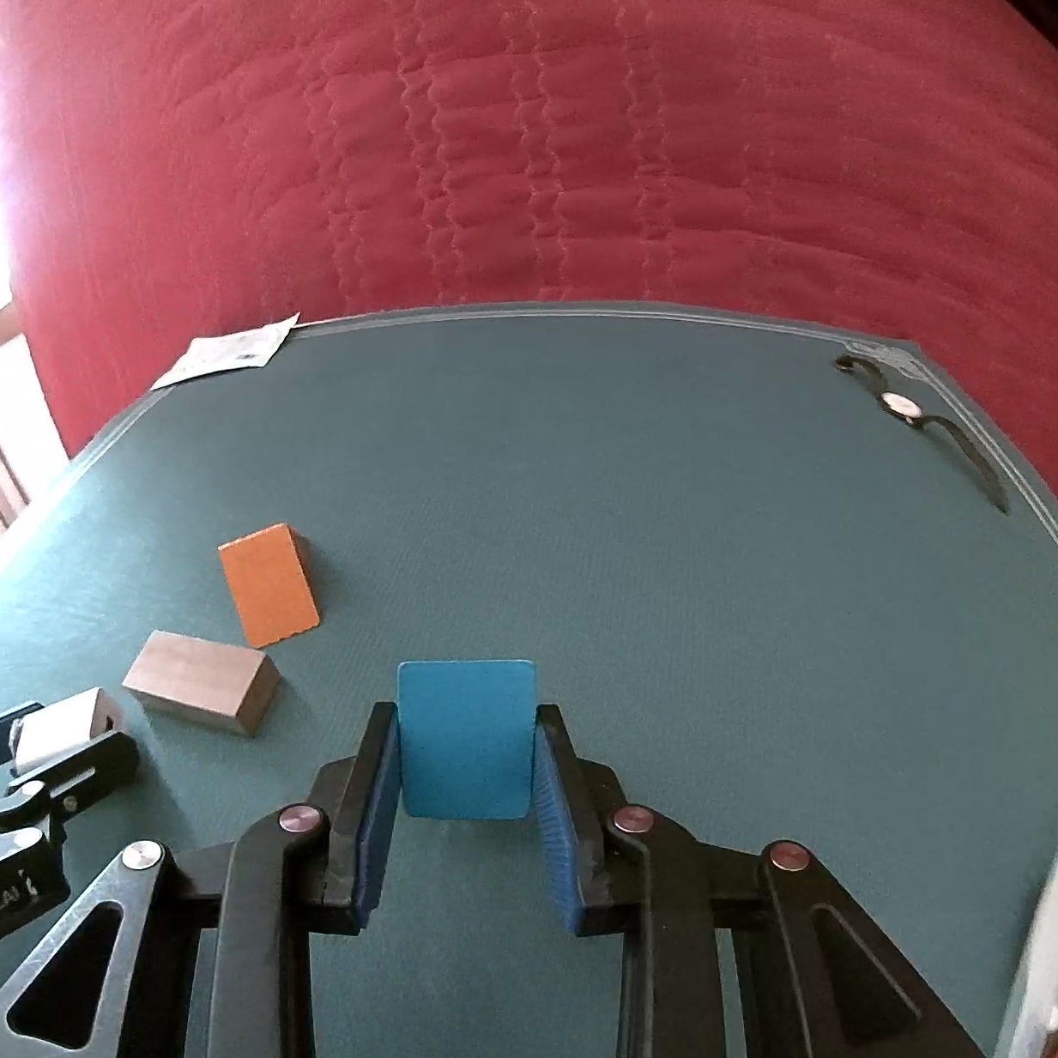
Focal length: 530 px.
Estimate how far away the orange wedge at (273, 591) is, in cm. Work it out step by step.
Real size: about 4.2 cm
Edges: (254, 532), (289, 637)
Size in pixels = sqrt((289 - 254)^2 + (637 - 532)^2) = 111 px
Depth = focal length * real size / size in pixels = 530 * 4.2 / 111 = 20.1 cm
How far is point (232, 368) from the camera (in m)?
0.420
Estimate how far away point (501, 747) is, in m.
0.107
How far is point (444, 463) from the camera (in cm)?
25.9
